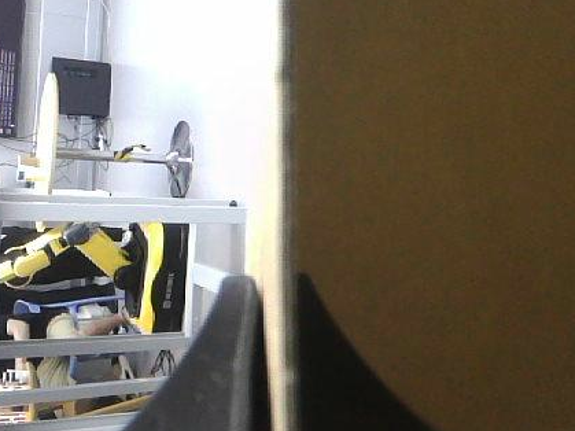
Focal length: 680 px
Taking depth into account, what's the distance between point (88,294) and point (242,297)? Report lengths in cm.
469.4 cm
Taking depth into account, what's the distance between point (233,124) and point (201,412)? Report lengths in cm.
300.5 cm
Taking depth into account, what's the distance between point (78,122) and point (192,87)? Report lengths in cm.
185.2 cm
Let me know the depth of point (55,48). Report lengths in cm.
501.1 cm
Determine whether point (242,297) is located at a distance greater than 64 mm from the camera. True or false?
true
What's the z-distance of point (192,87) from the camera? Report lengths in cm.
354.1 cm
